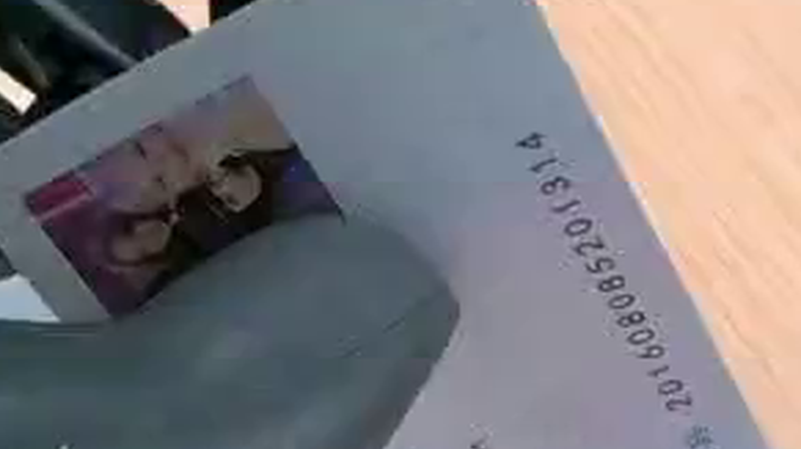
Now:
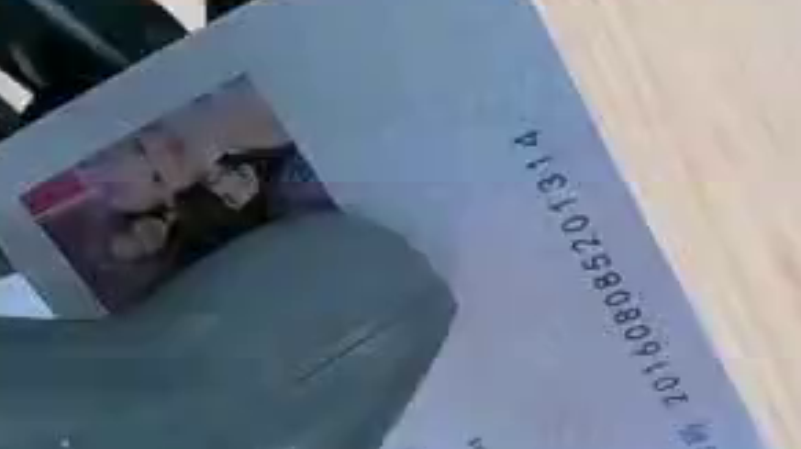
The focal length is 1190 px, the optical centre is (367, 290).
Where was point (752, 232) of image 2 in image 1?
out of view
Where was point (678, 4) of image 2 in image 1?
out of view
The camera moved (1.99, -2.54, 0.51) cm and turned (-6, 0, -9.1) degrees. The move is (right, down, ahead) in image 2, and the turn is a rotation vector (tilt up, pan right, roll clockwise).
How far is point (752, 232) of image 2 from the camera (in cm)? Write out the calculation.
Match in image 1: out of view, so can't triangulate
Estimated depth ≈ 27.7 cm
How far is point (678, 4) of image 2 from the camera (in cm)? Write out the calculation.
Match in image 1: out of view, so can't triangulate
Estimated depth ≈ 32.0 cm
